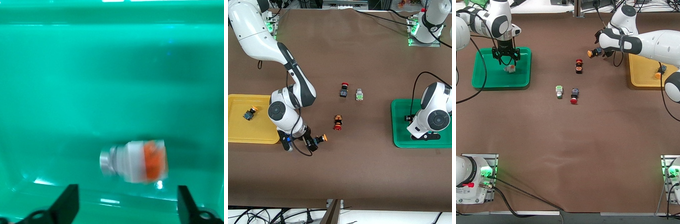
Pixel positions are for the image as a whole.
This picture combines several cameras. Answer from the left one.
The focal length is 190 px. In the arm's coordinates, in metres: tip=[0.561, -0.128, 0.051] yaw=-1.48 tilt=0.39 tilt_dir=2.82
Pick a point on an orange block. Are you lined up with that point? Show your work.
Orange block: at (139, 160)
Where the gripper would land: (136, 162)
Offset right in the image ≈ 0.002 m
Offset up in the image ≈ 0.002 m
Image right, in the arm's axes = (cos(yaw), sin(yaw)) = (cos(-1.48), sin(-1.48)) = (0.091, -0.996)
Image up, in the arm's axes = (-sin(yaw), cos(yaw)) = (0.996, 0.091)
Move = offset right × image right + offset up × image up = 0.002 × (0.091, -0.996) + 0.002 × (0.996, 0.091) = (0.002, -0.002) m
Goal = tip + move = (0.561, -0.128) + (0.002, -0.002) = (0.563, -0.130) m
Distance to move = √(0.002² + (-0.002)²) = 0.003 m
Lined up (within 0.02 m)? 0.003 < 0.02, so yes
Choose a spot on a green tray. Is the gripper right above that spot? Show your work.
Green tray: at (128, 71)
Where the gripper would land: (136, 162)
Offset right in the image ≈ -0.009 m
Offset up in the image ≈ 0.089 m
Image right, in the arm's axes = (cos(yaw), sin(yaw)) = (cos(-1.48), sin(-1.48)) = (0.091, -0.996)
Image up, in the arm's axes = (-sin(yaw), cos(yaw)) = (0.996, 0.091)
Move = offset right × image right + offset up × image up = -0.009 × (0.091, -0.996) + 0.089 × (0.996, 0.091) = (0.088, 0.017) m
Goal = tip + move = (0.561, -0.128) + (0.088, 0.017) = (0.649, -0.111) m
Distance to move = √(0.088² + 0.017²) = 0.090 m
Lined up (within 0.02 m)? 0.090 ≥ 0.02, so no
